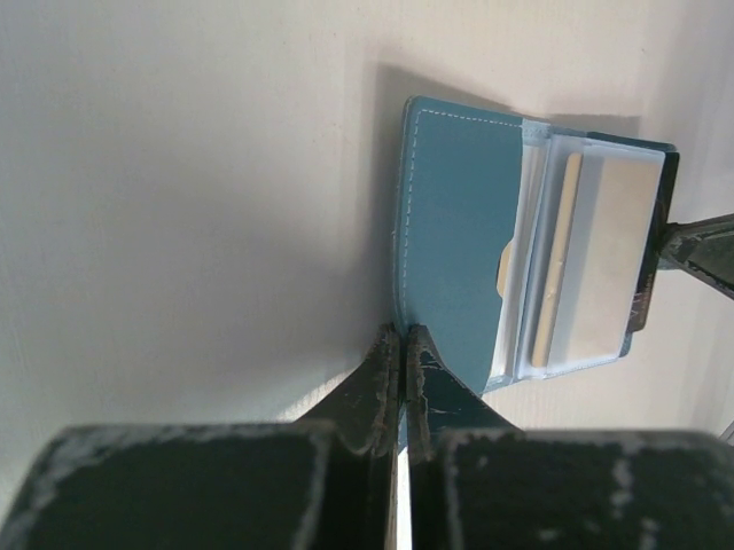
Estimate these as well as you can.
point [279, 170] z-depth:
12cm
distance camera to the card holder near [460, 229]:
15cm
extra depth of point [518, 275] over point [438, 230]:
3cm
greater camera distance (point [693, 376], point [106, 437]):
point [693, 376]
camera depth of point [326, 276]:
13cm
